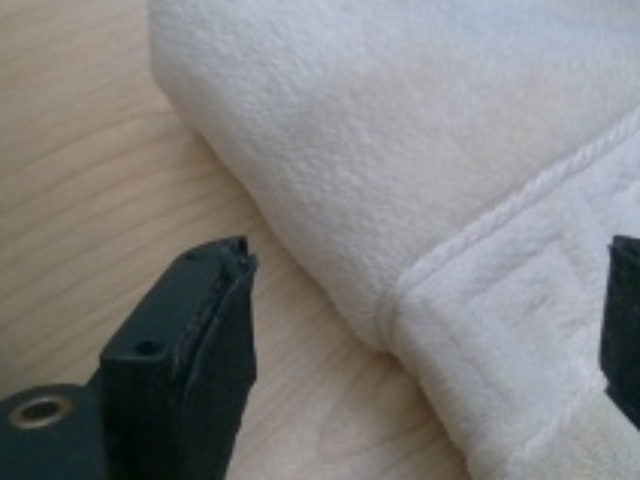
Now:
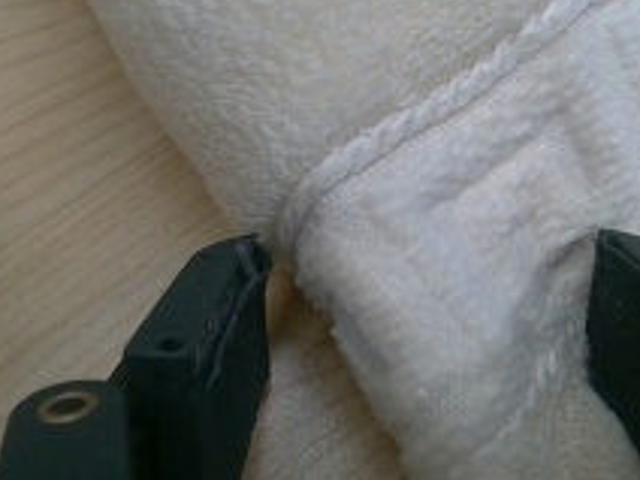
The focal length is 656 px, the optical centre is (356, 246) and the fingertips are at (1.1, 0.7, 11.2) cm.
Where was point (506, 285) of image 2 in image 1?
[530, 350]
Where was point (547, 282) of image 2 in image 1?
[559, 348]
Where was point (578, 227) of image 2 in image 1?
[577, 312]
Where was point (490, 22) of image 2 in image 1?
[502, 183]
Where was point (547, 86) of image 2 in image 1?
[545, 221]
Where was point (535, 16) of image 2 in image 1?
[531, 181]
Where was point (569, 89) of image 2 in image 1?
[560, 223]
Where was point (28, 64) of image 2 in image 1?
[196, 224]
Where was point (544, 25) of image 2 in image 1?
[538, 186]
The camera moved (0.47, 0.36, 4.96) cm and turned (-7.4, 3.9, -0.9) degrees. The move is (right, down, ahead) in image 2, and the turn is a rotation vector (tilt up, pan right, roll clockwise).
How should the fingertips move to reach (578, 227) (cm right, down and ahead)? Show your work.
Same point in image 1: (577, 312)
Lens distortion: small
Corrected for the turn = (577, 312) rotated by (7.4, -3.9, 0.9) degrees = (527, 230)
Disparity in x = 527 - 578 = -51 px
Pixels from centre = 527 - 356 = 171 px
Depth = (focal length × move right - pixels from centre × move ahead) / disparity = (656 × 0.47 - 171 × 4.96) / (-51) = (308.32 - 848.16) / (-51) = -539.84 / (-51) = 10.6 cm
Right of the camera = (x - centre x) × depth / focal length = (578 - 356) × 10.6 / 656 = 3.6 cm
Down from the camera = (y - centre y) × depth / focal length = (227 - 246) × 10.6 / 656 = -0.3 cm
From the fingertips = (right, down, depth) - fingertips = (3.6, -0.3, 10.6) - (1.1, 0.7, 11.2) = (2.5, -1.0, -0.6) cm
Would closing now pinch that exact spot? maybe
